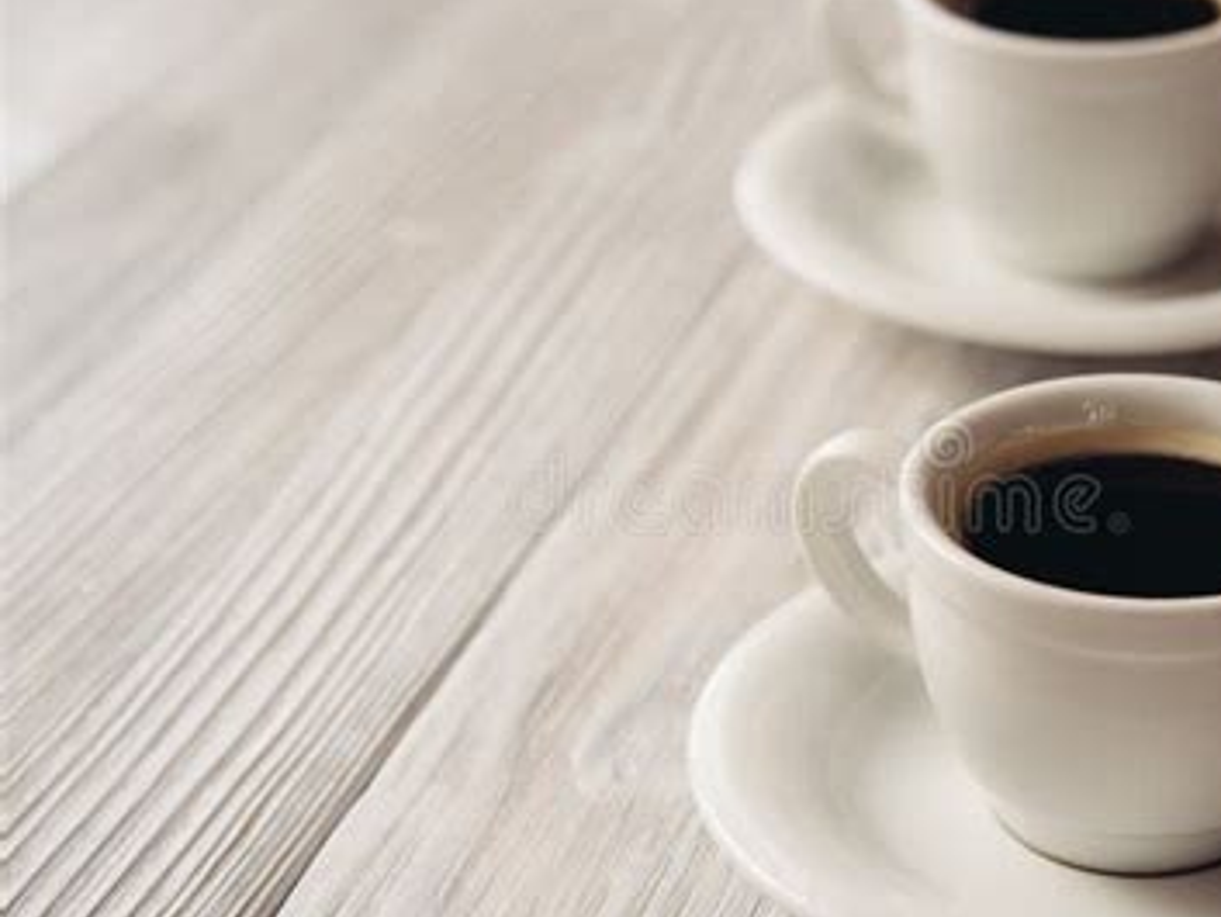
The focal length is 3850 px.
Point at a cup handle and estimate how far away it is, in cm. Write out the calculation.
Position in the image: (842, 538)
Opposite edges: (831, 441), (897, 655)
Apparent size = √((897 - 831)² + (655 - 441)²) = 224 px
True size ≈ 3.2 cm
Distance = focal length × true size / apparent size = 3850 × 3.2 / 224 = 55.0 cm
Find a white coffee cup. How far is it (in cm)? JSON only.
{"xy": [1115, 666], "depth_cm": 50.5}
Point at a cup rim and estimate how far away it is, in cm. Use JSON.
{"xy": [1143, 607], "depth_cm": 50.0}
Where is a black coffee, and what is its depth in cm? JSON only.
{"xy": [1139, 527], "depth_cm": 53.2}
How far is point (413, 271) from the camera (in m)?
0.73
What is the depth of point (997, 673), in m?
0.52
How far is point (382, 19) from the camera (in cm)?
83.9
